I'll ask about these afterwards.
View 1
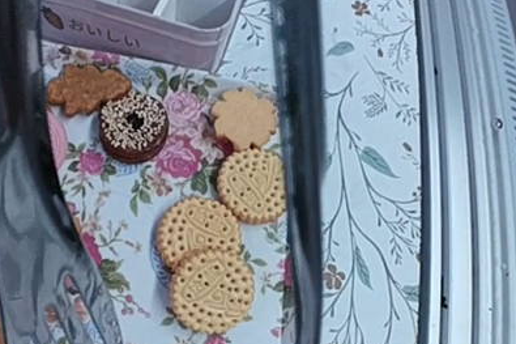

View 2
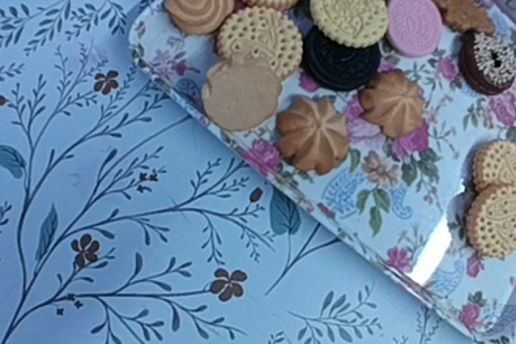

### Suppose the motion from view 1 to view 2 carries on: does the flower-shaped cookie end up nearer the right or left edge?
Right

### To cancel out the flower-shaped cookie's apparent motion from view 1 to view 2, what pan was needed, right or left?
Right

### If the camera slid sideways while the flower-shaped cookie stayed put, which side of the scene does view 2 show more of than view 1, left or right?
Left

